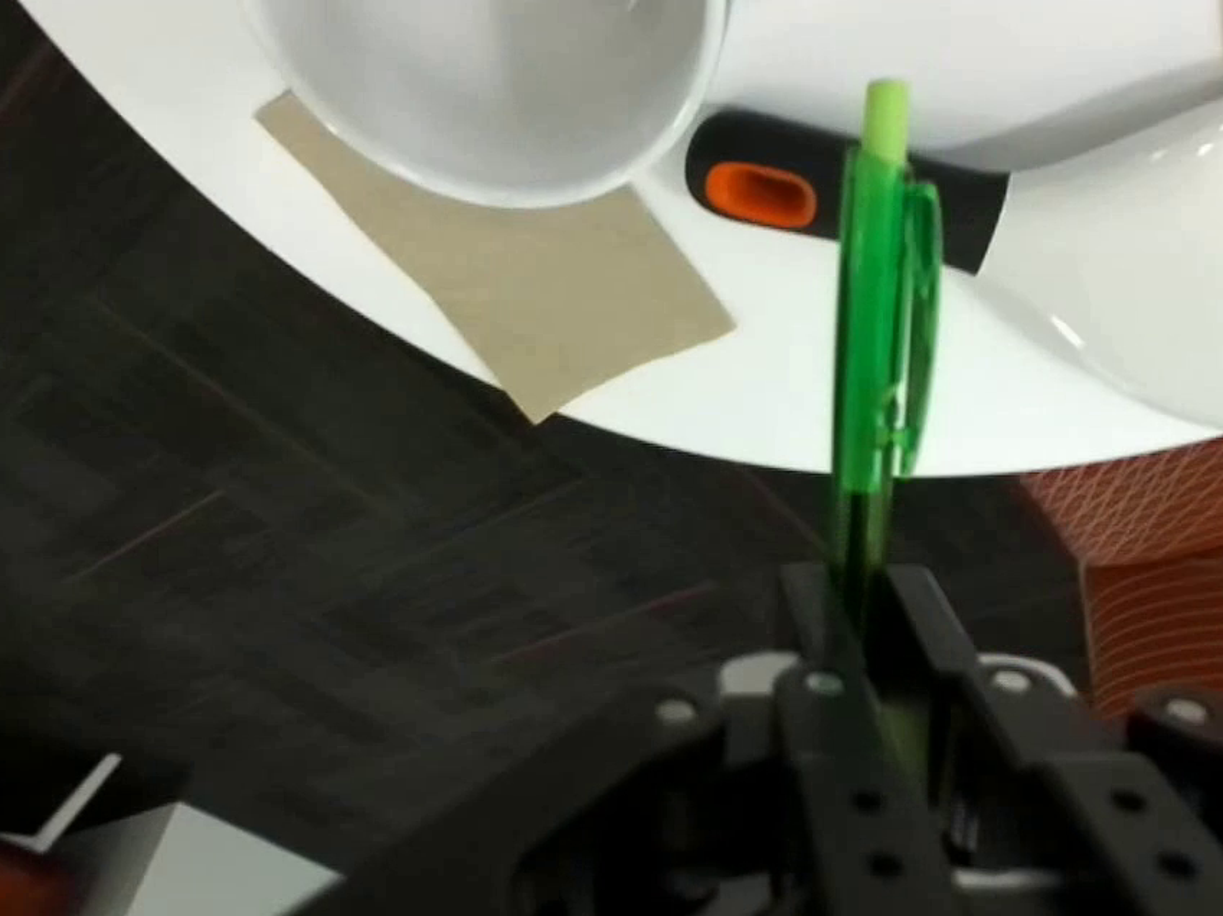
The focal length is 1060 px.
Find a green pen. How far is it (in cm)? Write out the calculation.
Location: (865, 444)
Endpoints: (879, 570), (896, 80)
Span in pixels = √((896 - 879)² + (570 - 80)²) = 490 px
True span ≈ 7.0 cm
Distance from the camera = focal length × true span / span in pixels = 1060 × 7.0 / 490 = 15.1 cm
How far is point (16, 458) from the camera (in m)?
1.944
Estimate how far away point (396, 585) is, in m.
2.100
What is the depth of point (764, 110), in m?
0.348
